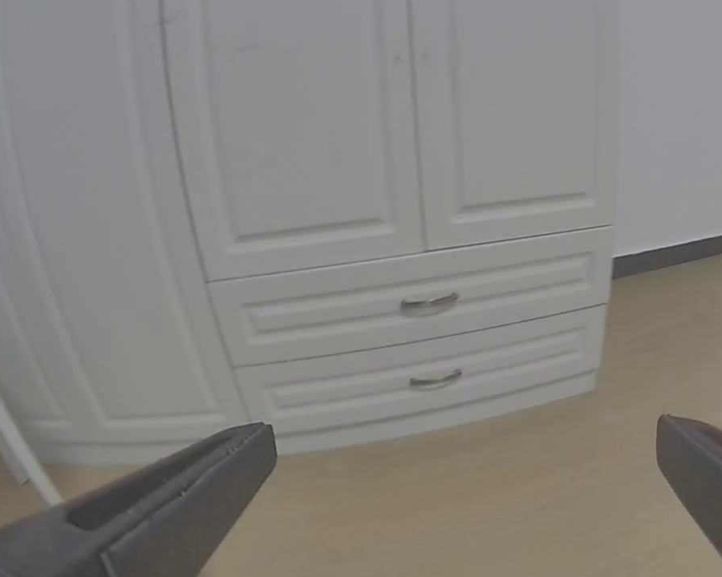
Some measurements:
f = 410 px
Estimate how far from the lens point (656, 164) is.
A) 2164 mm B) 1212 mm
B) 1212 mm
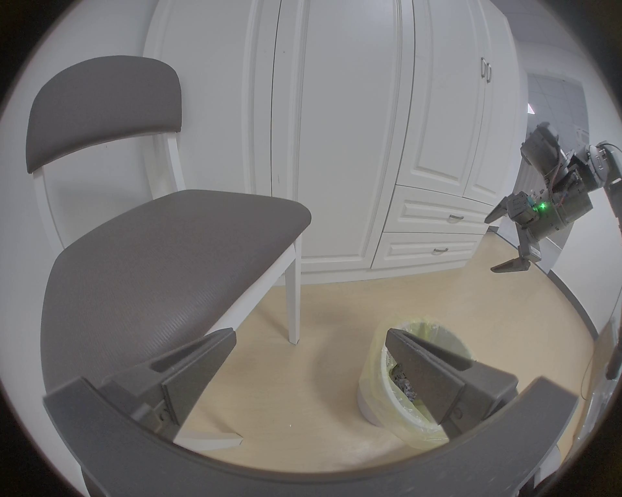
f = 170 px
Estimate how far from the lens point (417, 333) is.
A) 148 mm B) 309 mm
B) 309 mm
